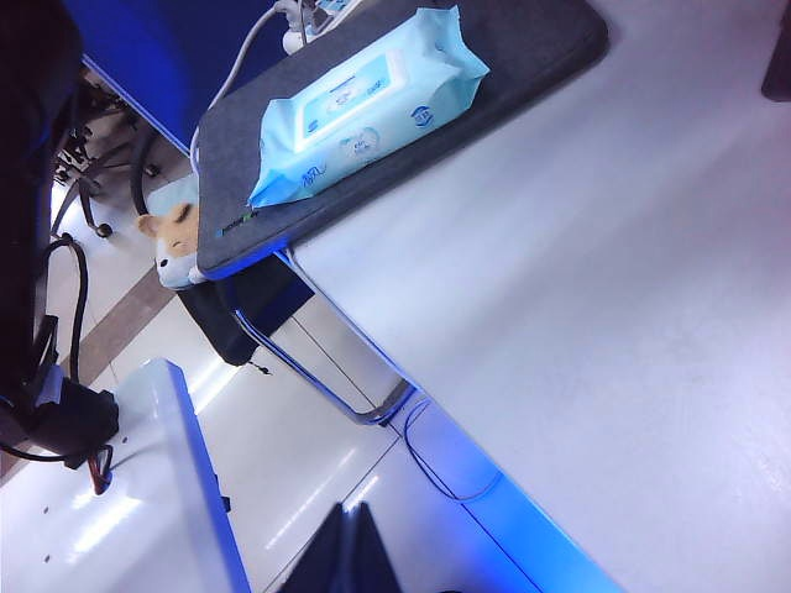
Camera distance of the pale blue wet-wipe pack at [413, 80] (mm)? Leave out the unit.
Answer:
450
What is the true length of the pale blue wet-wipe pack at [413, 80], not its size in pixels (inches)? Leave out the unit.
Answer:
8.1
